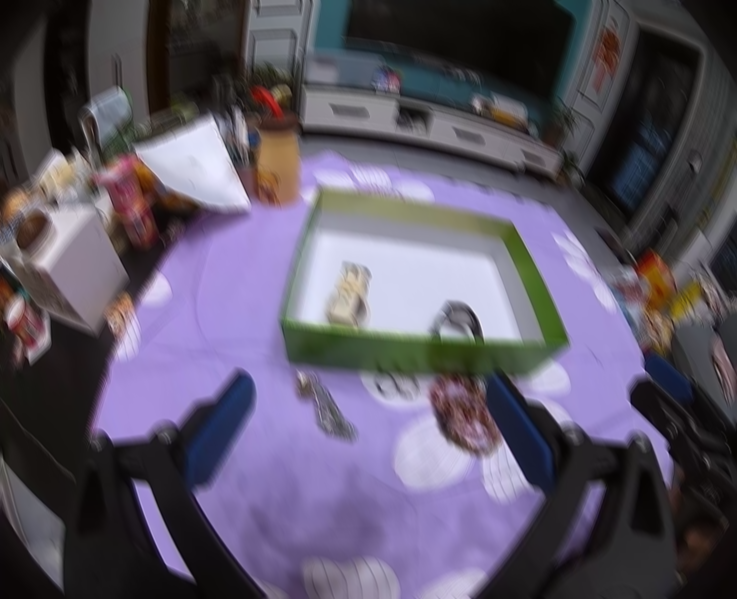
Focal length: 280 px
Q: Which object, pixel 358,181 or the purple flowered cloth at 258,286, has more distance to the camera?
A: Pixel 358,181
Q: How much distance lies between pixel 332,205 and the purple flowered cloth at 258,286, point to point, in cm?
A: 13.9 centimeters
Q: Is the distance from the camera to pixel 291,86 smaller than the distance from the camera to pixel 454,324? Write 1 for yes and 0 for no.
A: 0
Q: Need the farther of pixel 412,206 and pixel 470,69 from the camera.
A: Pixel 470,69
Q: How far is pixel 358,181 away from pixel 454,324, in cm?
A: 33.4 centimeters
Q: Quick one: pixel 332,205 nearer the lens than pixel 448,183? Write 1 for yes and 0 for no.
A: 1
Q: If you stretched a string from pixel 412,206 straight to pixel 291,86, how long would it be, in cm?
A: 180.5 centimeters
